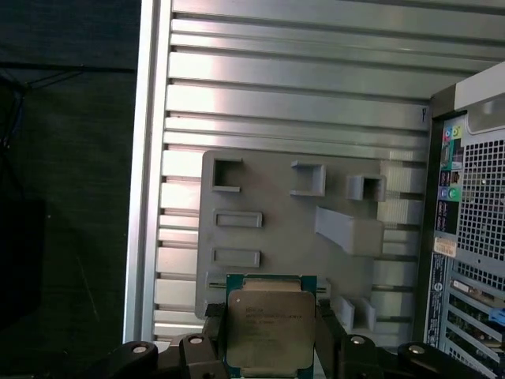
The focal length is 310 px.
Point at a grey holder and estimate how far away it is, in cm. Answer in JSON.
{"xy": [360, 236], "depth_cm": 24.5}
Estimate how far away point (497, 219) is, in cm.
28.6
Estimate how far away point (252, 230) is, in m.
0.381
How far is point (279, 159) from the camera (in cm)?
38.1
